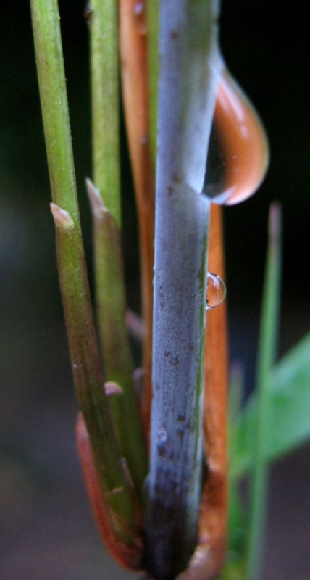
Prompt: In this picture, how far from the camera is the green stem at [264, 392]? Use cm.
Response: 6.8 centimeters

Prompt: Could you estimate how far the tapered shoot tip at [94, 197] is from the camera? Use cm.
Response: 5.6 centimeters

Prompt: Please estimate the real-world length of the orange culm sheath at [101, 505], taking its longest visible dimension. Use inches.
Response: 0.5 inches

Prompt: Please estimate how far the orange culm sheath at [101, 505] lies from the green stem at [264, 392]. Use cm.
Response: 2.0 centimeters

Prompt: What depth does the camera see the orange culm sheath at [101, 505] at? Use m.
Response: 0.055 meters

